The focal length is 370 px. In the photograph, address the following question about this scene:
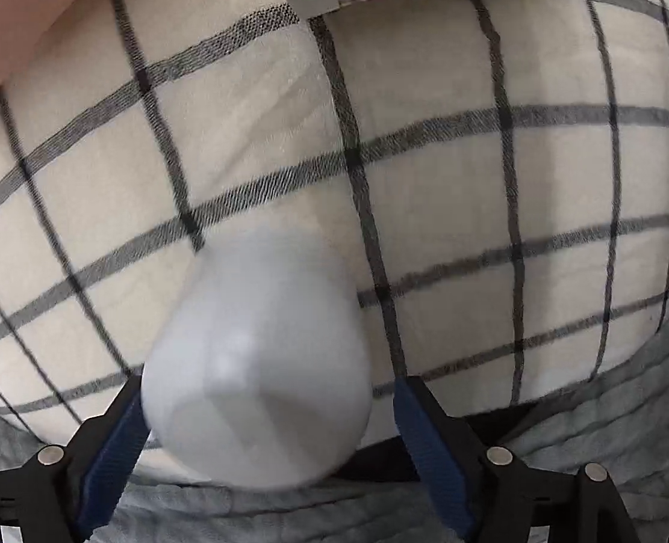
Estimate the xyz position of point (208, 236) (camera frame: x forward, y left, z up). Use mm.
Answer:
(116, 41, 12)

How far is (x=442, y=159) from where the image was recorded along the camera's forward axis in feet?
0.360

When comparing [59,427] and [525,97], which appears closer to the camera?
[525,97]

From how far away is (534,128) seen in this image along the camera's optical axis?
0.106 metres

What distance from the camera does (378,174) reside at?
11.1 cm

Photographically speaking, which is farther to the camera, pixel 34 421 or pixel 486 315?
pixel 34 421

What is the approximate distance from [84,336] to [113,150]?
0.280ft

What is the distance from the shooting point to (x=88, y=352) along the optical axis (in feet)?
0.450

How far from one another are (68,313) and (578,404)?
0.925ft

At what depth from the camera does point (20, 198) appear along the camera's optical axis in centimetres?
10.0

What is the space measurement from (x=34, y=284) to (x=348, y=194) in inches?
5.22

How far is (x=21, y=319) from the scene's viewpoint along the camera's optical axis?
0.125 metres

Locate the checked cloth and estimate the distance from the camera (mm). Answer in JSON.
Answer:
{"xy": [459, 166], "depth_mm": 111}

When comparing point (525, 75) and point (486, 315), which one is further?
point (486, 315)

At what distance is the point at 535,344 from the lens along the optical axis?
0.152 metres

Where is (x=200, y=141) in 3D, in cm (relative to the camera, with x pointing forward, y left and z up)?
(10.1, 3.9, 4.0)

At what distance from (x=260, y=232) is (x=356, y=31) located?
0.229ft

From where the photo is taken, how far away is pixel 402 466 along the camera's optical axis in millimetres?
198

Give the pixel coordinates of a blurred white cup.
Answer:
(257, 358)
